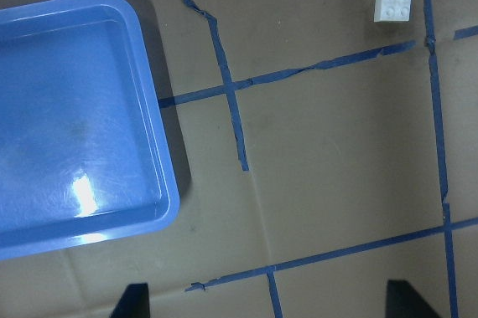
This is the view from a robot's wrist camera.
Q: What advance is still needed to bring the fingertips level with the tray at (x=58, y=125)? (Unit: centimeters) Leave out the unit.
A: 29.3
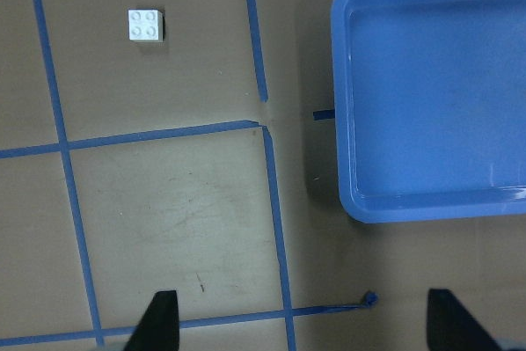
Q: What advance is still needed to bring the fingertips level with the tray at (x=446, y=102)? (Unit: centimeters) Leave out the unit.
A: 31.9
